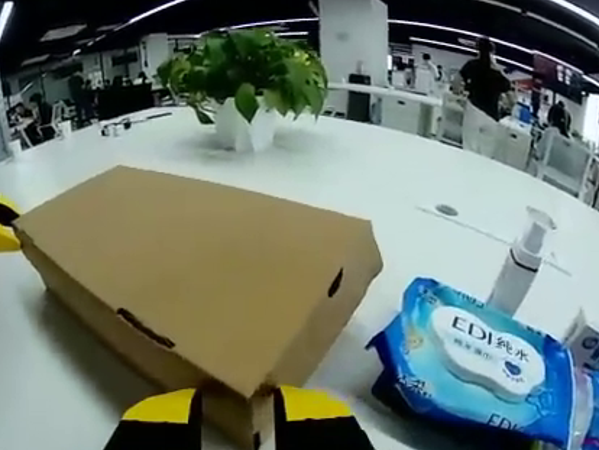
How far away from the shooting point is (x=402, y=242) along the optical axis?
370 mm

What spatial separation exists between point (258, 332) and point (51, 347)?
214 mm

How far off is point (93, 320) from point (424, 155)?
79.0 cm

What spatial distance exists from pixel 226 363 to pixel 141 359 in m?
0.069

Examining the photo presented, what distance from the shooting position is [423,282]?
0.241 meters

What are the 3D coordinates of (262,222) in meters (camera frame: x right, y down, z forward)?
(-0.024, -0.002, 0.197)

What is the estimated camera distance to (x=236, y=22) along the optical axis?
5.216 metres

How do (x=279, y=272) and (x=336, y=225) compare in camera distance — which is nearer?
(x=279, y=272)

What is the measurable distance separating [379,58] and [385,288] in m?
5.499

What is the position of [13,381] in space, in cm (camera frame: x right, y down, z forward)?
(-23.1, 12.8, 14.3)

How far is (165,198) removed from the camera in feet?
0.737

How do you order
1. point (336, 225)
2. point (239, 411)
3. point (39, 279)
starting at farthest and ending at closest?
1. point (39, 279)
2. point (336, 225)
3. point (239, 411)

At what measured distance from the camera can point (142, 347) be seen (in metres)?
0.126

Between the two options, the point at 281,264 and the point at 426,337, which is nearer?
the point at 281,264

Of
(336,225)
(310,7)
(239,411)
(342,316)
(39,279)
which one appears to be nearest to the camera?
(239,411)

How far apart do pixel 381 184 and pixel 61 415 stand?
0.548 meters

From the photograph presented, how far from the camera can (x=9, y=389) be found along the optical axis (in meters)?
0.134

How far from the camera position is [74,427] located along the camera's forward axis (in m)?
0.131

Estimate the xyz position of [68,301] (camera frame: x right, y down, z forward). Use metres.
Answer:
(-0.176, 0.057, 0.180)

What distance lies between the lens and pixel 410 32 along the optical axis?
5.203 metres

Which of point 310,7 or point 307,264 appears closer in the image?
point 307,264

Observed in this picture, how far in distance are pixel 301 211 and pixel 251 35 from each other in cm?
47.0

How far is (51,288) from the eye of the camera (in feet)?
0.701
